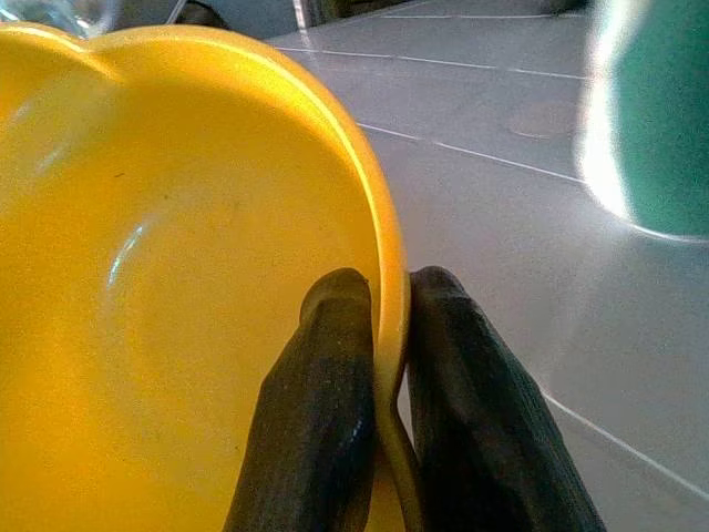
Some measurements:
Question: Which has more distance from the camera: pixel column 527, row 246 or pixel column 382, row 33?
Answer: Pixel column 382, row 33

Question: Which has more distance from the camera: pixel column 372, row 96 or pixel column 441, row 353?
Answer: Pixel column 372, row 96

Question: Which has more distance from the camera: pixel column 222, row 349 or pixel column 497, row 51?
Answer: Pixel column 497, row 51

